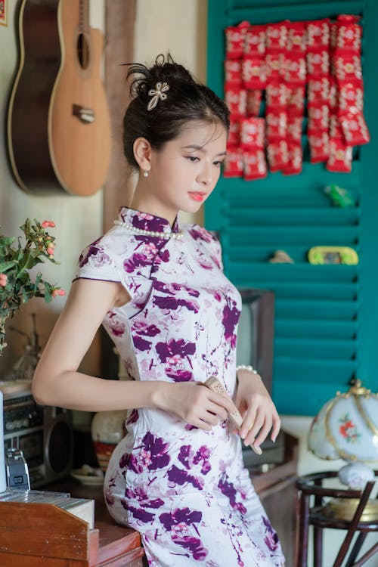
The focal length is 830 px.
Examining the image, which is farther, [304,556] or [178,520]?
[304,556]

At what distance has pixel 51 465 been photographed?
6.73 ft

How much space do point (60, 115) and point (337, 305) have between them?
48.0 inches

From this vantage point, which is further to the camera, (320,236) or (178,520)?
(320,236)

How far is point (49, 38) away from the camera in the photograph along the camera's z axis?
7.17 feet

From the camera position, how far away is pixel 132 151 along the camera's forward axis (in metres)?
1.64

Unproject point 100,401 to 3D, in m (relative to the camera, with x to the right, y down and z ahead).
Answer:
(-0.16, 0.21, 1.46)

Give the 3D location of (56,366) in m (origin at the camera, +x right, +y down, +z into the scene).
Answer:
(-0.23, 0.15, 1.45)

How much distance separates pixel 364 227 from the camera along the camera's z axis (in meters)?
2.87

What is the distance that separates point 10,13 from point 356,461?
1.58 meters

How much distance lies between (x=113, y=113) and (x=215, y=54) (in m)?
0.56

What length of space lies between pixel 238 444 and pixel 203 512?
19 cm

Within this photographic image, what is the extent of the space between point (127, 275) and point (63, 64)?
898mm

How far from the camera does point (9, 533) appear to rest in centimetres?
139

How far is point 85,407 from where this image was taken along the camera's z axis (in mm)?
1467

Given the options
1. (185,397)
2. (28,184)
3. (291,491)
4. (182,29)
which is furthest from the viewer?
(182,29)

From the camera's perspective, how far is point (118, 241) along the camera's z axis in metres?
1.56

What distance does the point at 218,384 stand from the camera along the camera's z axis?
149cm

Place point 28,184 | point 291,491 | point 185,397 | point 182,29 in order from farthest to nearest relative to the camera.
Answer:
point 182,29 > point 291,491 > point 28,184 > point 185,397

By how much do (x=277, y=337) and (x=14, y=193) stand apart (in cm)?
116

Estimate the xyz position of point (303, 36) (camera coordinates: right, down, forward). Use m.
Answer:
(0.40, -0.86, 2.89)

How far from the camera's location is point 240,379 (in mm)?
1682

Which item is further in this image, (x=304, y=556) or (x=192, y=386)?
(x=304, y=556)
